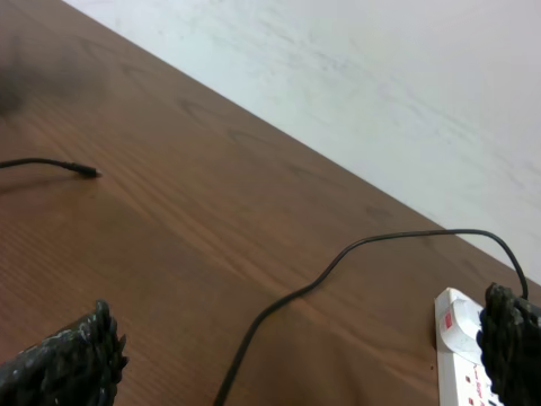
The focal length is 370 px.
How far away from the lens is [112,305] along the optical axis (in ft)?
0.88

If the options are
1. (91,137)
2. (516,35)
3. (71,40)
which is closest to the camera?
(91,137)

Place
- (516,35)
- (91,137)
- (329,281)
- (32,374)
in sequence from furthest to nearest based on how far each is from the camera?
(516,35)
(91,137)
(329,281)
(32,374)

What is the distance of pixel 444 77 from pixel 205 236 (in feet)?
1.35

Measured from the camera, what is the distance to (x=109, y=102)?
0.49 metres

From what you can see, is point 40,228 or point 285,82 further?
point 285,82

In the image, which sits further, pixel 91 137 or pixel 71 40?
pixel 71 40

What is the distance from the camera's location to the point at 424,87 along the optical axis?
20.89 inches

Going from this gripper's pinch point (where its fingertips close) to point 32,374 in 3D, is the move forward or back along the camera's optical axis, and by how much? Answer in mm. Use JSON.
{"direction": "back", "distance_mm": 28}

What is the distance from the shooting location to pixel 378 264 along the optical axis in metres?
0.44

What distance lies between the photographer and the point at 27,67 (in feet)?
1.55

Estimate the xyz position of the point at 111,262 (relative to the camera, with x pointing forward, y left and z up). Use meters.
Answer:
(0.296, 0.125, -0.047)

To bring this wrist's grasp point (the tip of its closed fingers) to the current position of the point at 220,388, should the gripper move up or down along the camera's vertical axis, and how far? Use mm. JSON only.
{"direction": "down", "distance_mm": 91}

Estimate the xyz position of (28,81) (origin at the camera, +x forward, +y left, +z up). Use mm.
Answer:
(449, 288, 145)

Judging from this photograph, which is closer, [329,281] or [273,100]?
[329,281]

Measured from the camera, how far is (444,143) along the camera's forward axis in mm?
553

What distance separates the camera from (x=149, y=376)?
0.783ft

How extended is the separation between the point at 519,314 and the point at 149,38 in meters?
0.72

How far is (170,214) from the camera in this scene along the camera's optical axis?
365 millimetres

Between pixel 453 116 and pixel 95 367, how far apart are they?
572 mm

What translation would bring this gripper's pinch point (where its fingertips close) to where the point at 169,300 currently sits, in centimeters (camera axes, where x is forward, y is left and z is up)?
(19.3, 8.3, -4.1)

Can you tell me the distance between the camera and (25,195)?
31.5 cm

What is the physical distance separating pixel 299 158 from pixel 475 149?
270 millimetres

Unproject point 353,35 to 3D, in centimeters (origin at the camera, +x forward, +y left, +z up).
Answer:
(53.8, -12.4, 25.0)

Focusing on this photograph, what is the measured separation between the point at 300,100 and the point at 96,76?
1.006 ft

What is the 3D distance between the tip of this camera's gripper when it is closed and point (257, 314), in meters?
0.22

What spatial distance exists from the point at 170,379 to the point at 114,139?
0.937ft
